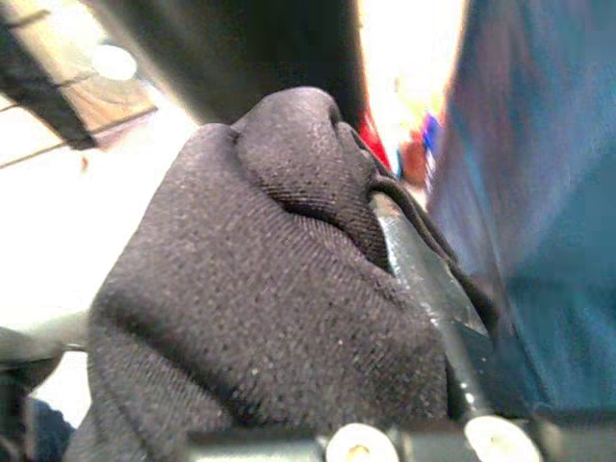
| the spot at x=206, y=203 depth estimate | 6.1 cm |
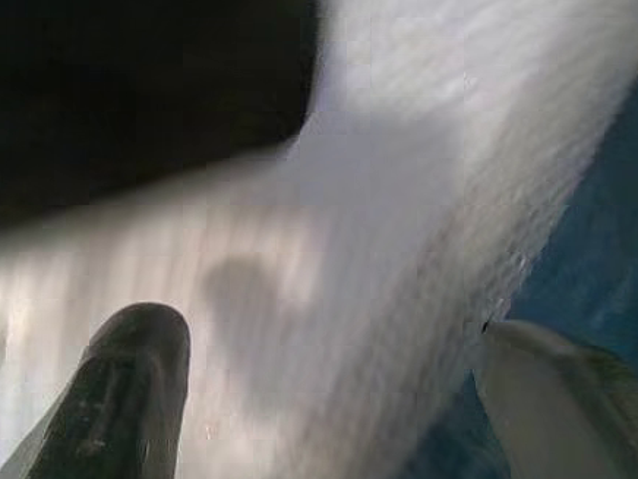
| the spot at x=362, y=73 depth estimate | 17.5 cm |
